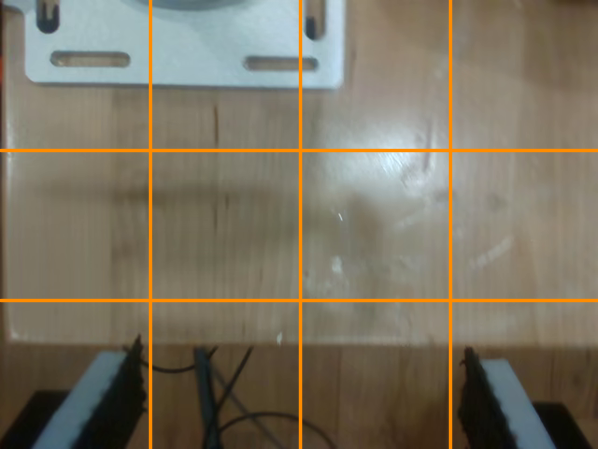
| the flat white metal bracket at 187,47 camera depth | 22.7 cm |
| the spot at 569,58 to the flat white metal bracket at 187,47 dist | 16.3 cm |
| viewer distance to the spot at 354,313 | 24.8 cm |
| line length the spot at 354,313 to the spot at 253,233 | 5.6 cm |
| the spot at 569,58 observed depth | 24.9 cm |
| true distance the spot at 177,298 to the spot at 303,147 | 8.3 cm |
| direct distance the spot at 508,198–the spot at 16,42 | 21.3 cm |
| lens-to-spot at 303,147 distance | 24.1 cm |
